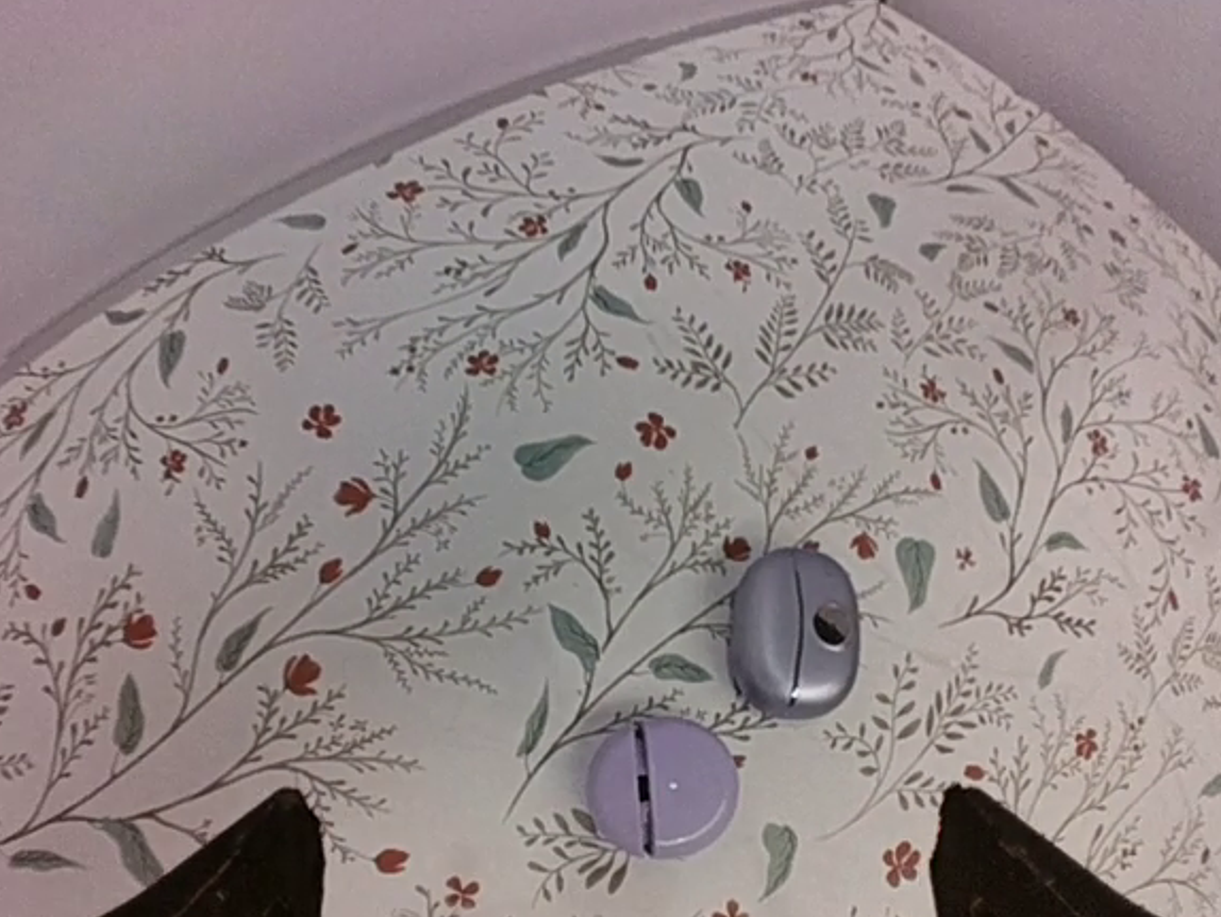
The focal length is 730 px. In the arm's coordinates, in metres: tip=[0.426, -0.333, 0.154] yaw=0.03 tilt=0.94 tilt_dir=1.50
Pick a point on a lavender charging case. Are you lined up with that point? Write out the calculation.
Lavender charging case: at (662, 794)
Spot straight below the gripper: (571, 830)
Gap right in the image ≈ 0.028 m
Gap up in the image ≈ 0.012 m
Image right, in the arm's axes = (cos(yaw), sin(yaw)) = (cos(0.03), sin(0.03)) = (1.000, 0.030)
Image up, in the arm's axes = (-sin(yaw), cos(yaw)) = (-0.030, 1.000)
Move = gap right × image right + gap up × image up = 0.028 × (1.000, 0.030) + 0.012 × (-0.030, 1.000) = (0.028, 0.013) m
Target = tip + move = (0.426, -0.333) + (0.028, 0.013) = (0.454, -0.320) m
Length of the move = √(0.028² + 0.013²) = 0.031 m
Lined up (within 0.02 m)? 0.031 ≥ 0.02, so no
